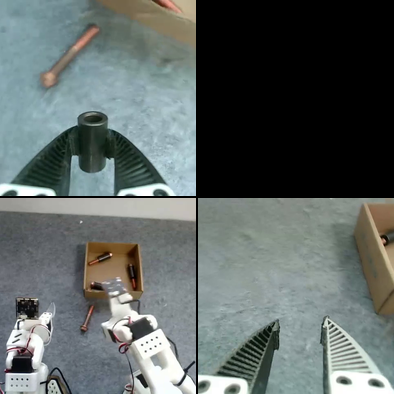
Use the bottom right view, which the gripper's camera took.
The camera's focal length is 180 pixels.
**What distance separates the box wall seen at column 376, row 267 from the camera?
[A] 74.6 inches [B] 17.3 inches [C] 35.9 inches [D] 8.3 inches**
D

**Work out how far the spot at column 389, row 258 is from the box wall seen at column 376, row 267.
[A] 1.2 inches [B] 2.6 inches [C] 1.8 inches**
B

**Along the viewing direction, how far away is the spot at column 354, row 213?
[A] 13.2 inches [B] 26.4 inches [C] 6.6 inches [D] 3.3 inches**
A

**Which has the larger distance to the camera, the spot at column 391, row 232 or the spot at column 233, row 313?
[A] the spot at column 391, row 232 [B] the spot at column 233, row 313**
A

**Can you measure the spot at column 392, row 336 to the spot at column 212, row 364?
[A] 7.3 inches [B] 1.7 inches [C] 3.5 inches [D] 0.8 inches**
A

